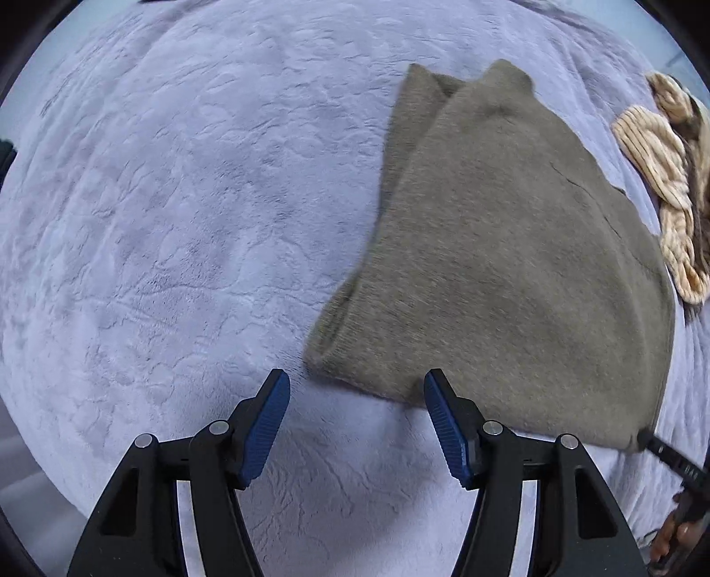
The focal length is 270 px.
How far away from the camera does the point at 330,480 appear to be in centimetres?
12.4

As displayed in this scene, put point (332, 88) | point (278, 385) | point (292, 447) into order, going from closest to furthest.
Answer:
point (278, 385) < point (292, 447) < point (332, 88)

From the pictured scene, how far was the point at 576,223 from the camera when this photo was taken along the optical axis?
176 mm

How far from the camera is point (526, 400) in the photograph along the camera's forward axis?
14.0cm

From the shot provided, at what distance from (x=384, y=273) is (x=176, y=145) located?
0.166 m

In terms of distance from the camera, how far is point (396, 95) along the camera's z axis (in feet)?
0.544

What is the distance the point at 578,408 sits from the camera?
14.8 cm

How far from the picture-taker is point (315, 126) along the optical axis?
15.1 cm

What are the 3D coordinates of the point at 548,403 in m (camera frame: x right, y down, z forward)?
(0.129, 0.068, 0.143)

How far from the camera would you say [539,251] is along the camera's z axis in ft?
0.526

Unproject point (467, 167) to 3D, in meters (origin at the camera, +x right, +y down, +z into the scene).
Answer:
(0.073, -0.090, 0.155)

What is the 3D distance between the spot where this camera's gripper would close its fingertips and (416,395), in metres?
0.033

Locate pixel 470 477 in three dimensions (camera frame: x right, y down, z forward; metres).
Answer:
(0.032, 0.050, 0.061)

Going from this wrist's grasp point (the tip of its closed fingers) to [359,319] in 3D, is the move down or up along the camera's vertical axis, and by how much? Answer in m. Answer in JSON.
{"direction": "up", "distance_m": 0.027}

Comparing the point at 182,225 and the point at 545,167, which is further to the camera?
the point at 545,167

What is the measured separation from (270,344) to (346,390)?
0.147 ft

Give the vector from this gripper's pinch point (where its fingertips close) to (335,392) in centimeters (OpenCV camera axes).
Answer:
(-1.1, 1.1, 0.3)

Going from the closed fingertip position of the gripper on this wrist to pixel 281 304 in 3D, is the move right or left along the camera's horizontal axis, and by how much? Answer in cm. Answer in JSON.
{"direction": "left", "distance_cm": 3.8}

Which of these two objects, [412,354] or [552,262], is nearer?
[412,354]

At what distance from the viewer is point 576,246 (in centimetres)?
17.1

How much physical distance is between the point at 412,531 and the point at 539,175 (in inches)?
11.04

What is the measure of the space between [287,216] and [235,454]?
0.119m

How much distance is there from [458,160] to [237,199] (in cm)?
14.0

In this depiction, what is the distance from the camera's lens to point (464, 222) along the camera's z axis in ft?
0.490

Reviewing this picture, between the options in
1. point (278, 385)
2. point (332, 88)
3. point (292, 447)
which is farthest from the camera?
point (332, 88)

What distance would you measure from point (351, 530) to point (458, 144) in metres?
0.256

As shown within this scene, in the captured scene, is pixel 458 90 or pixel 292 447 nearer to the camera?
pixel 292 447
